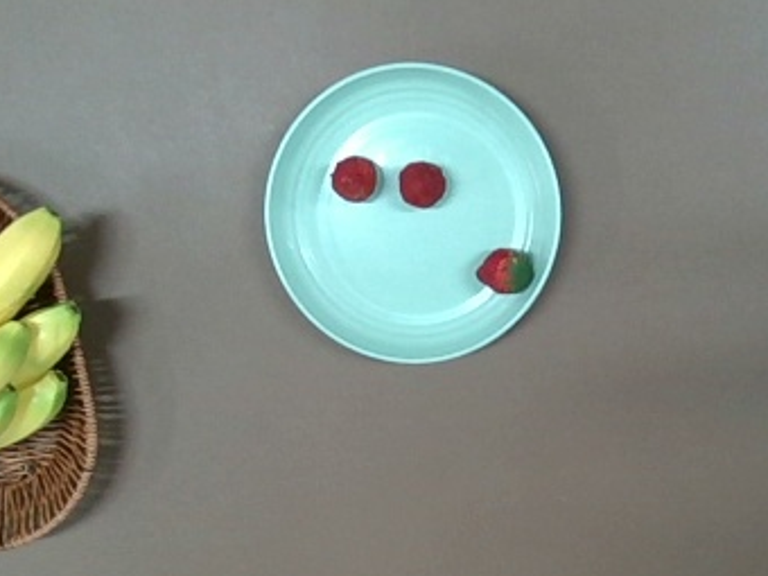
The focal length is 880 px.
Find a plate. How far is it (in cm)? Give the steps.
Position in the image: (398, 288)
Edges: (414, 64), (414, 364)
Apparent span = 364 - 64 = 300 px
Actual span ≈ 20.0 cm
Distance from the camera = focal length * actual span / apparent span = 880 * 20.0 / 300 = 58.7 cm
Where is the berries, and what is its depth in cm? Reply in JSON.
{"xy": [355, 179], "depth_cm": 58.4}
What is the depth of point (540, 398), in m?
0.637
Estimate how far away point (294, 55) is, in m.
0.591
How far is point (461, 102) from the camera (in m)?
0.583
